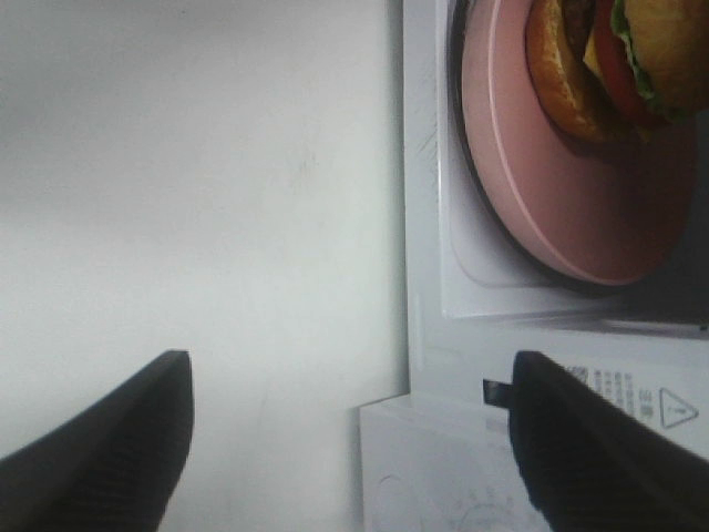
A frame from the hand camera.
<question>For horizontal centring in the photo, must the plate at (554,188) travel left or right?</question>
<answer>left</answer>
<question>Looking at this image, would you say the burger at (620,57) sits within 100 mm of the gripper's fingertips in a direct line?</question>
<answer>Nope</answer>
